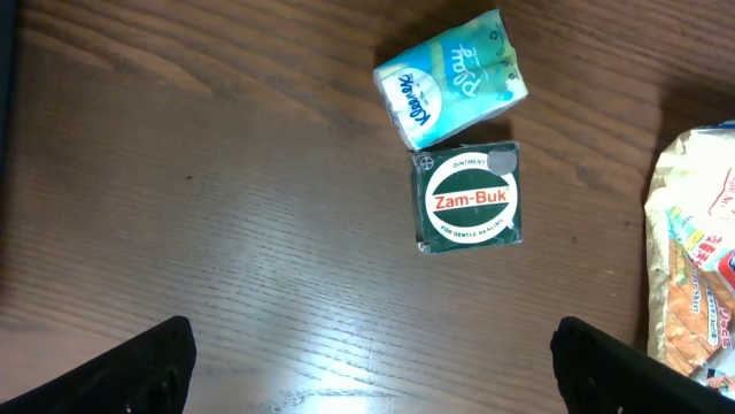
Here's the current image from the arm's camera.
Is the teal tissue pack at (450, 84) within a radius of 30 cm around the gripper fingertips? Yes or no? Yes.
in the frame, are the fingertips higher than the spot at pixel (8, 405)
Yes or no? Yes.
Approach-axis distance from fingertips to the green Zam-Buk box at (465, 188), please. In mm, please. 135 mm.
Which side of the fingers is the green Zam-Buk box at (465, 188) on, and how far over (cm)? 5.7 cm right.
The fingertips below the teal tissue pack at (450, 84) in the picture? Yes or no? Yes.
